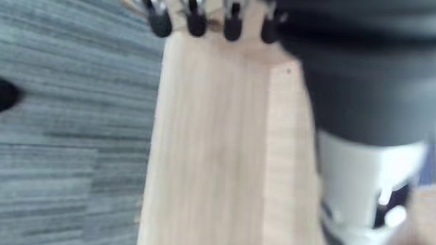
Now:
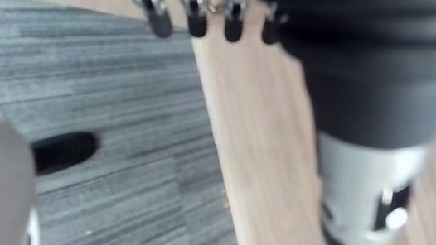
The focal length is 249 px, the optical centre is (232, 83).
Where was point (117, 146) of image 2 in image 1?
[38, 117]
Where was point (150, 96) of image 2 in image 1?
[99, 77]
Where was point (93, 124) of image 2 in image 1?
[20, 83]
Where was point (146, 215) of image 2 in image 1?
[40, 204]
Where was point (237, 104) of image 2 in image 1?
[187, 117]
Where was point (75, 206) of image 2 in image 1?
out of view
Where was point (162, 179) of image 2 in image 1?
[76, 169]
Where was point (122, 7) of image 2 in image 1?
out of view
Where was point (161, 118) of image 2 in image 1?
[101, 104]
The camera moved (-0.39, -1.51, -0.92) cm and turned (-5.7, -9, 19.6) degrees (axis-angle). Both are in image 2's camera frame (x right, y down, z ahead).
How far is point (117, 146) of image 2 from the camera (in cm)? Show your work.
Same point in image 1: (38, 117)
Lens distortion: small
Corrected for the turn = (38, 117) rotated by (5.7, 9, -19.6) degrees = (112, 140)
Shift in y = 140 - 146 = -6 px, too small to triangulate
Estimated depth ≈ 53.5 cm
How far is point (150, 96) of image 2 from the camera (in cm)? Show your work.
Same point in image 1: (99, 77)
Lens distortion: small
Corrected for the turn = (99, 77) rotated by (5.7, 9, -19.6) degrees = (146, 89)
Shift in y = 89 - 96 = -7 px, too small to triangulate
Estimated depth ≈ 59.0 cm
